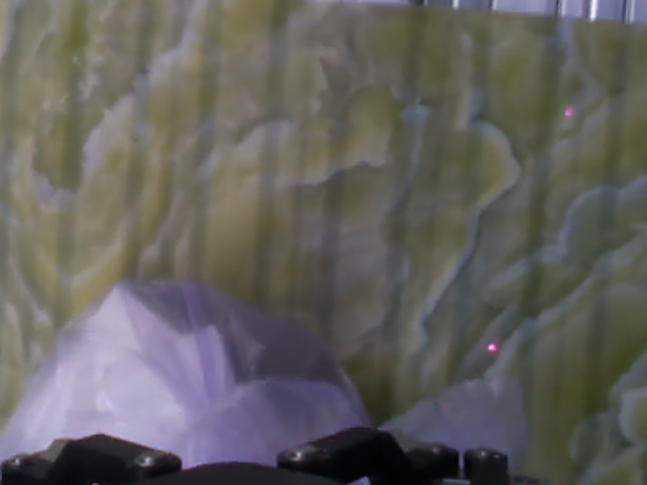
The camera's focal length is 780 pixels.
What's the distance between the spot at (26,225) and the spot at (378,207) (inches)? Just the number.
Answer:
8.4
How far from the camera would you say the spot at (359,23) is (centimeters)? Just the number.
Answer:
46.9
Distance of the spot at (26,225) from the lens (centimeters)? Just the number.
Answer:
46.1
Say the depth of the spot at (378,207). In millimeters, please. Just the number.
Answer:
476
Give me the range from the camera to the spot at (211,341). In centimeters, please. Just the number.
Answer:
41.1
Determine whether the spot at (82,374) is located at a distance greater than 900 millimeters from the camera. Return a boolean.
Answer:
false
